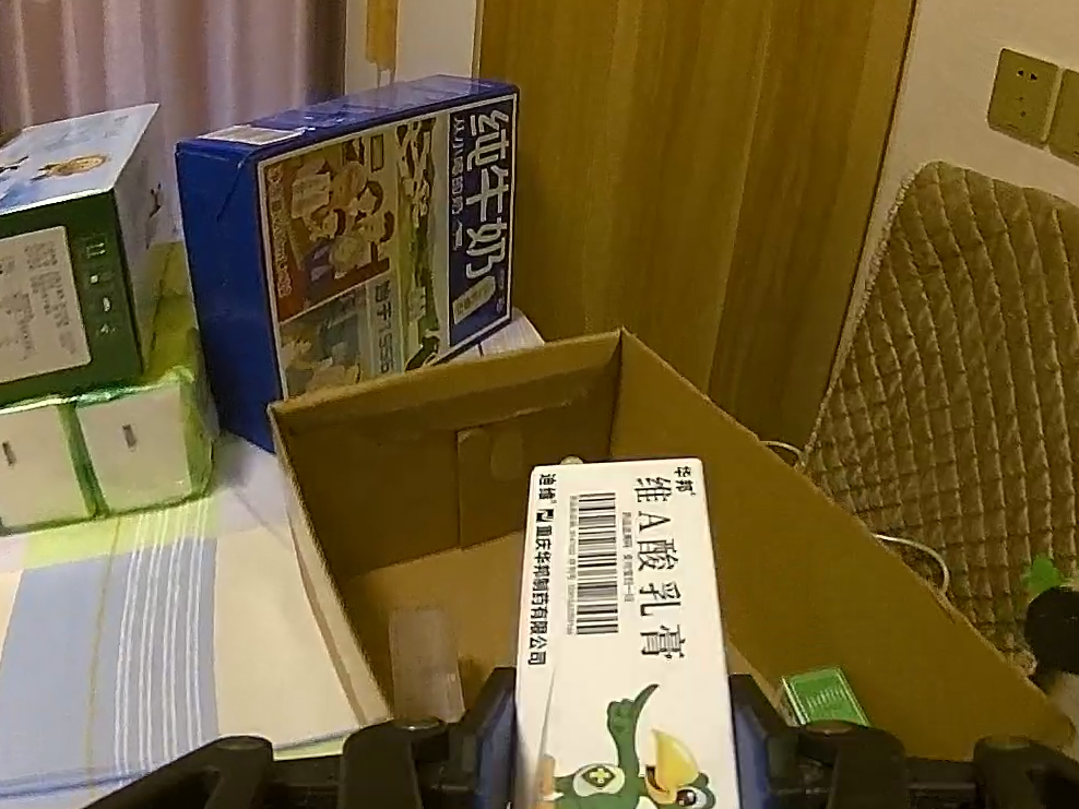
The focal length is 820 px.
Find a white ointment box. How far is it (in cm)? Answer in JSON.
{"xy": [628, 674], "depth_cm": 14.1}
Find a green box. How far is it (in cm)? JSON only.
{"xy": [6, 270], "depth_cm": 36.6}
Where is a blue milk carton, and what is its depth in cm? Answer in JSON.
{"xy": [388, 237], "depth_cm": 55.7}
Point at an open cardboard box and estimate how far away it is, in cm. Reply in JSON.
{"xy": [868, 564], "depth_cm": 35.0}
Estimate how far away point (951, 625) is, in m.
0.314
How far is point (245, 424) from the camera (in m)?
0.557
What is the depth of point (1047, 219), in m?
0.674
